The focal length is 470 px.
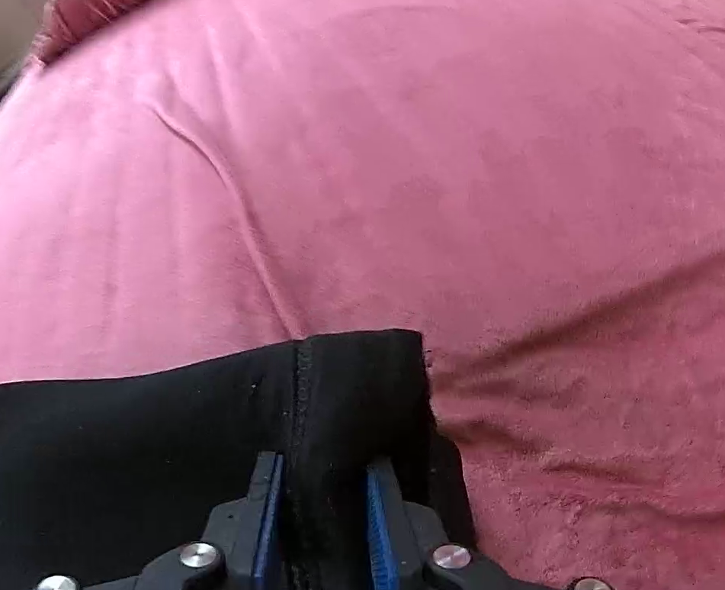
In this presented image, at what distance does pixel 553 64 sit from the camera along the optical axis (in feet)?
0.978

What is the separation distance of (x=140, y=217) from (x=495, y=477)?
0.263 m

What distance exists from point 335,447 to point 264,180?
8.10 inches

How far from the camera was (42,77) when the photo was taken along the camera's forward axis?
67.1cm

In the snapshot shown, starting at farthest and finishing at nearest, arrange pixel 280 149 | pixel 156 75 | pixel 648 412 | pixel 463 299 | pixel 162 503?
1. pixel 156 75
2. pixel 280 149
3. pixel 463 299
4. pixel 648 412
5. pixel 162 503

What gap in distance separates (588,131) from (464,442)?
0.200 m

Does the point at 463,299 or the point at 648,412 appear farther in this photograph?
the point at 463,299

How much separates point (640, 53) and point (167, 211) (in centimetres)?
37.8

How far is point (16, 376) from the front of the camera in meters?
0.230

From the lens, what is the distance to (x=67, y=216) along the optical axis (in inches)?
12.46

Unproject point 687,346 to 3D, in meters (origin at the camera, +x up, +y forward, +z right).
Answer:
(-0.019, 0.167, 0.141)

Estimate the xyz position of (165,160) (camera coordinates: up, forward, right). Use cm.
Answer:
(10.3, 32.1, -14.5)

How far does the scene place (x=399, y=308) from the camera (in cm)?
20.2

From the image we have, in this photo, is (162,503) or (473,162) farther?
(473,162)

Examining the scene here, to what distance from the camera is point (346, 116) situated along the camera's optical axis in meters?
0.298

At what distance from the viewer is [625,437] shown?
0.505 ft

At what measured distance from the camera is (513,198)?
228 millimetres

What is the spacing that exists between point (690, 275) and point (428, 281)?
0.129 meters

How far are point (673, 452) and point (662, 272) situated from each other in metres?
0.084

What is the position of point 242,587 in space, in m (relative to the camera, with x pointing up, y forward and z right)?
(-0.046, 0.063, -0.019)

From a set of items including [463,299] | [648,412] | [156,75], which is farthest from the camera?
[156,75]

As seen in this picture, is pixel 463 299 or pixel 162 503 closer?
pixel 162 503

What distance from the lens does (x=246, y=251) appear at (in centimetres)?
24.2
